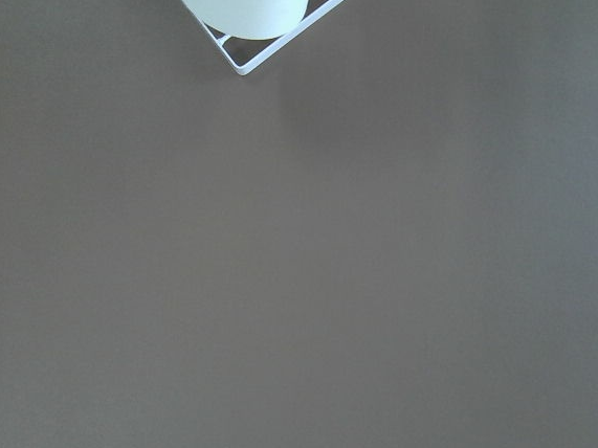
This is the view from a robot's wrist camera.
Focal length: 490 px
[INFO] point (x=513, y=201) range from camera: 35 centimetres
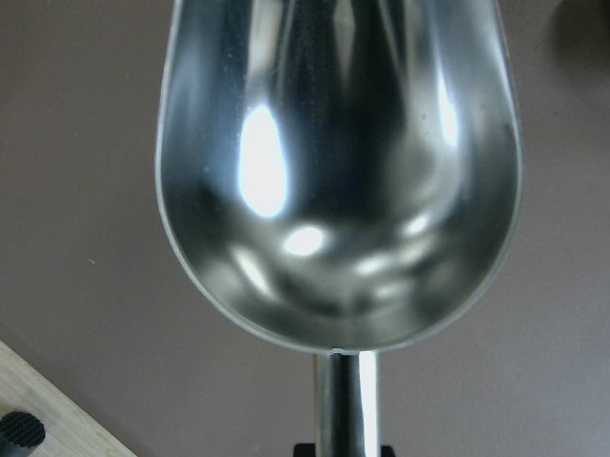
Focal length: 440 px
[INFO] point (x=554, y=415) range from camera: 34 centimetres
